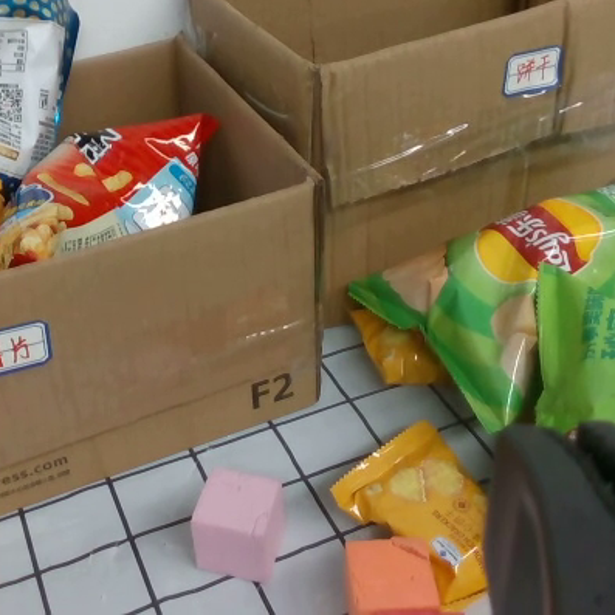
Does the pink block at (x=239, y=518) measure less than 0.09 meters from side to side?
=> yes
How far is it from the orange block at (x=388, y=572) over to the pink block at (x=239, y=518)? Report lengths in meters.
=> 0.073
